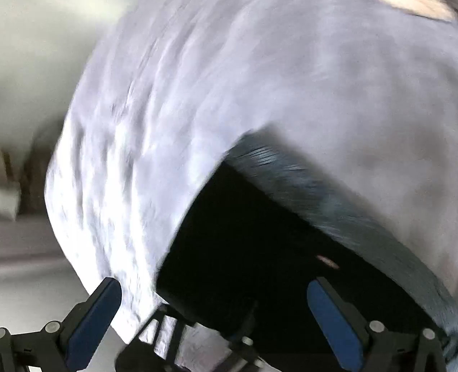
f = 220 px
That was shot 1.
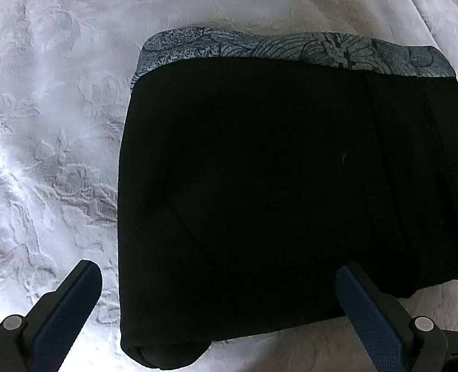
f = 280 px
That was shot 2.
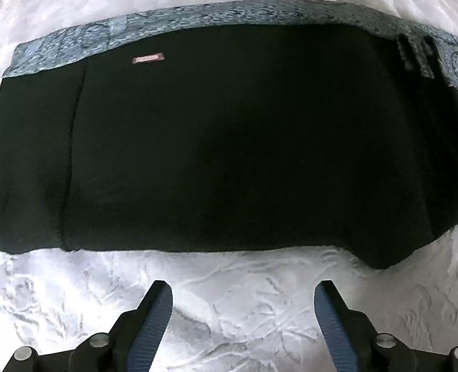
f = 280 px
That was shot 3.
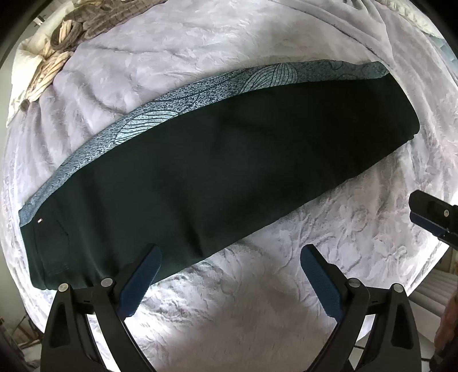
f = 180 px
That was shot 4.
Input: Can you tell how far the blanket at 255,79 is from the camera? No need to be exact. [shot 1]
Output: Somewhere near 23 cm.
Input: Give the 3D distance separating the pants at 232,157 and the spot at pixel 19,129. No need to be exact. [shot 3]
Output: Close to 17 cm.
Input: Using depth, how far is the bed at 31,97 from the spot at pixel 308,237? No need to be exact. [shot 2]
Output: I'd say 26 cm.
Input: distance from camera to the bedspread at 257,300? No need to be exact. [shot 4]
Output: Somewhere near 16 cm.
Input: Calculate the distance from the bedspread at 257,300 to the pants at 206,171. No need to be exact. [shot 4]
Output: About 14 cm, straight-line.
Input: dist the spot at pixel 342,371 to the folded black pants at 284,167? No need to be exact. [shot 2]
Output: About 18 cm.
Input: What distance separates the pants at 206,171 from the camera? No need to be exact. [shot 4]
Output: It's roughly 17 cm from the lens.
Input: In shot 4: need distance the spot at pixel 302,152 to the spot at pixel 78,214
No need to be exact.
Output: approx 28 cm
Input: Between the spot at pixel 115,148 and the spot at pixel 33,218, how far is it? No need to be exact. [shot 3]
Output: Roughly 8 cm.
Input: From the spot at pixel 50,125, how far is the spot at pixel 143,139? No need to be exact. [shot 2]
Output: Straight line: 13 cm.
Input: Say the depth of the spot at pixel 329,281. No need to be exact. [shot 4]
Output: About 7 cm.
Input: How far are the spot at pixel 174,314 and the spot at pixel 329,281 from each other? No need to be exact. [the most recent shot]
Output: My estimate is 17 cm.
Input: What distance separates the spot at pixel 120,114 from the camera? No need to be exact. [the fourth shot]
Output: The camera is 17 cm from the spot at pixel 120,114.
